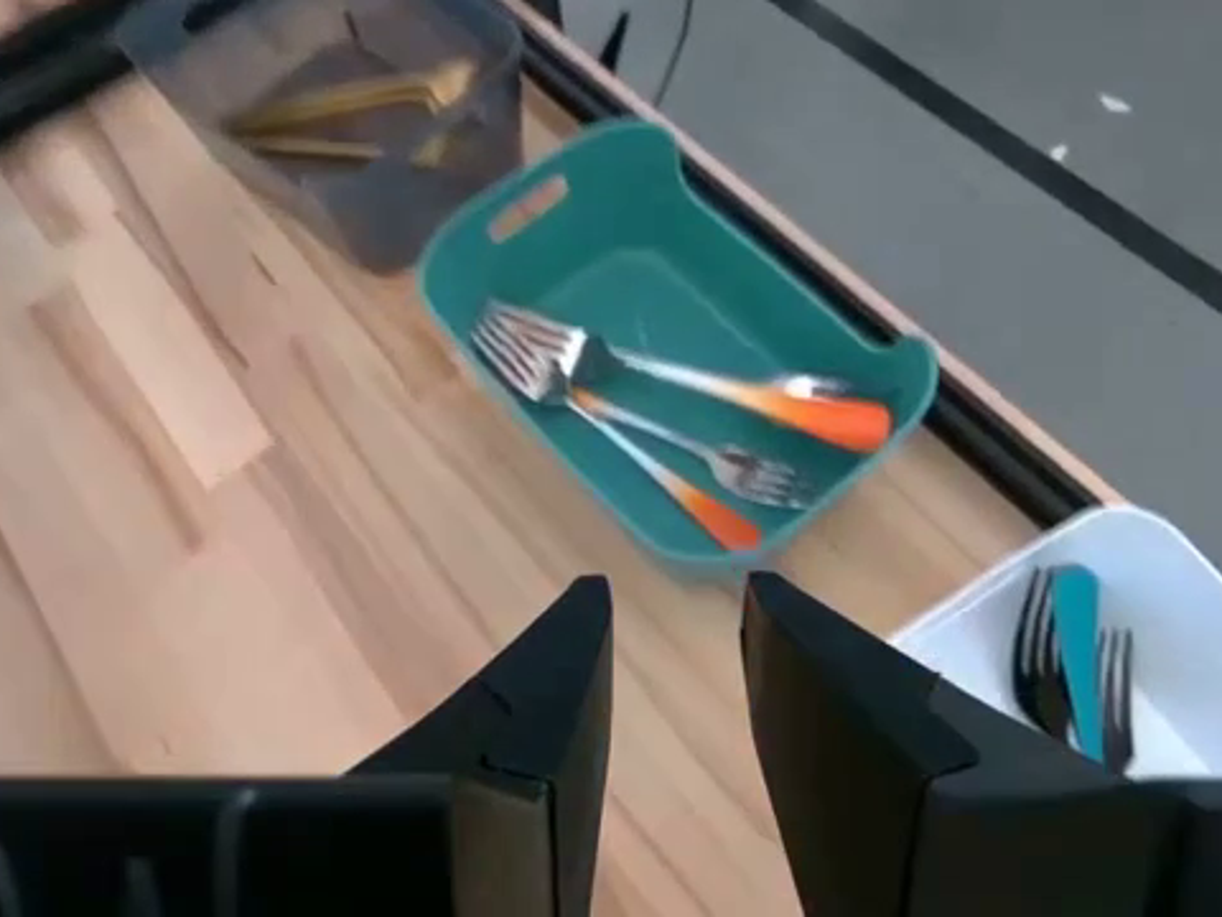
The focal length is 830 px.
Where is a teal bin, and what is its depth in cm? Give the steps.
Location: (589, 243)
Edge pixels: (556, 449), (757, 248)
Apparent size = √((757 − 556)² + (449 − 248)²) = 284 px
Real size ≈ 13.8 cm
Depth = focal length × real size ÷ apparent size = 830 × 13.8 ÷ 284 = 40.3 cm
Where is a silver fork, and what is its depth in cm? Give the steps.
Location: (525, 368)
Edge pixels: (473, 329), (757, 541)
Apparent size = √((757 − 473)² + (541 − 329)²) = 354 px
Real size ≈ 17.3 cm
Depth = focal length × real size ÷ apparent size = 830 × 17.3 ÷ 354 = 40.6 cm
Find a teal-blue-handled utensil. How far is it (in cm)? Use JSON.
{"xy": [1075, 587], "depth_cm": 32.9}
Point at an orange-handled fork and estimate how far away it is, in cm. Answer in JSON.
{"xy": [849, 421], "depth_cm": 35.3}
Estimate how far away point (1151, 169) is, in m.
1.507
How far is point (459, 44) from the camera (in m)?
0.461
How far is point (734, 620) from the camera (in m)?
0.370
